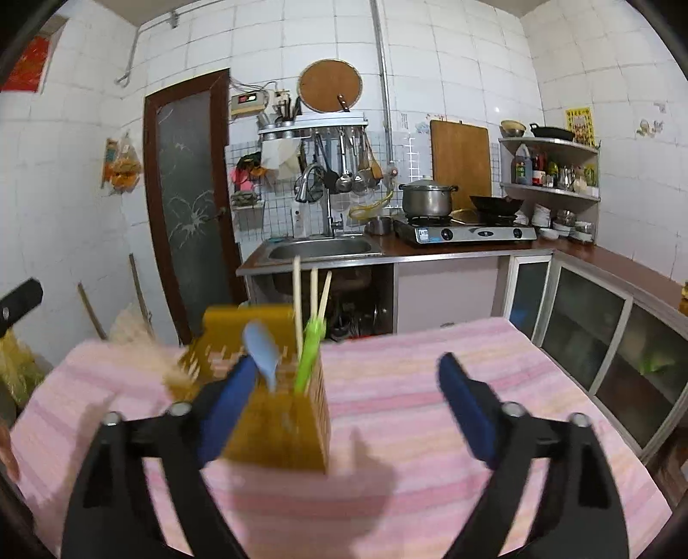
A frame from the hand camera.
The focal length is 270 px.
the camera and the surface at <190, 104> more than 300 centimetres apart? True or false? False.
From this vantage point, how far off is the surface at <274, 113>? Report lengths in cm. 123.2 centimetres.
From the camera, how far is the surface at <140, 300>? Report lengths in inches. 59.2 inches.
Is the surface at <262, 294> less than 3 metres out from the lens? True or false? True.
